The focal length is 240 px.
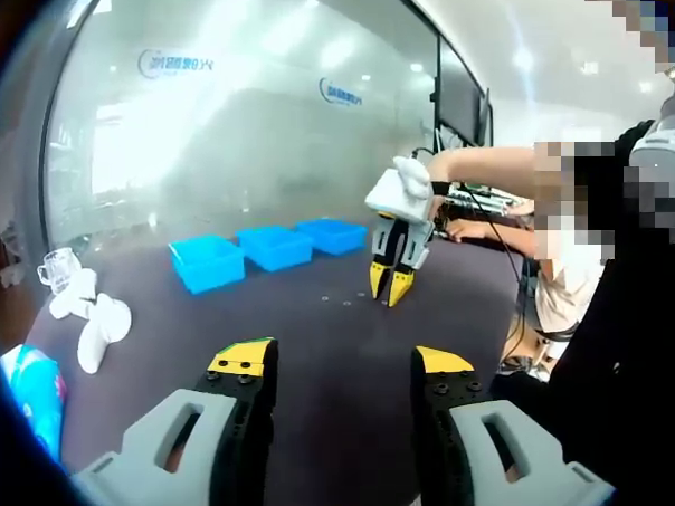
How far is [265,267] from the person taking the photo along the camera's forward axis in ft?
1.491

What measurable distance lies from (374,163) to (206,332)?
1017 millimetres

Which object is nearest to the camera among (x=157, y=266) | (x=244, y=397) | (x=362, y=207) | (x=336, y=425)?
(x=244, y=397)

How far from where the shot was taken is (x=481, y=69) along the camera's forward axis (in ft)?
5.207

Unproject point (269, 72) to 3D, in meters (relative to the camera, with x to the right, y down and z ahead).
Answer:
(-0.227, -0.580, 0.575)

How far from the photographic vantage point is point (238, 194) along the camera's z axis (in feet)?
2.163

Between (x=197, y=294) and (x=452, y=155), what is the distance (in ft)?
1.526

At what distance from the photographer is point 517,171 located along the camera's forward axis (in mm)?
242

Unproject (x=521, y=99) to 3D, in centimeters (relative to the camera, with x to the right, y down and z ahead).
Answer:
(242.2, -201.8, 189.7)

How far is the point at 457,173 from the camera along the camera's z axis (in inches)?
12.25

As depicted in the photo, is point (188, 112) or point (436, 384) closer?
point (436, 384)

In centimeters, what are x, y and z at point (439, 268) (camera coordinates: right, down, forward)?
(22.6, 3.6, 48.9)

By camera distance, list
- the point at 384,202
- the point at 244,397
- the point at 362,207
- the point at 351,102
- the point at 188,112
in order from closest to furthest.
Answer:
the point at 244,397
the point at 384,202
the point at 188,112
the point at 351,102
the point at 362,207

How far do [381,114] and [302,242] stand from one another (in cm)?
87.7

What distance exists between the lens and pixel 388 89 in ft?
3.202

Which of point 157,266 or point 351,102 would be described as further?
point 351,102

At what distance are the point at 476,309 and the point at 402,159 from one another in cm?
25.8

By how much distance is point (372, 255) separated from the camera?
56.9 centimetres

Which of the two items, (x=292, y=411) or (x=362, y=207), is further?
(x=362, y=207)

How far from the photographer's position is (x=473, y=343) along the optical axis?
247 millimetres

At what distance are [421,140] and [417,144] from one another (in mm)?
74

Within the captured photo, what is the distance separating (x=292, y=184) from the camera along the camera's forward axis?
785 mm

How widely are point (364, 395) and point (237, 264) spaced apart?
309 mm
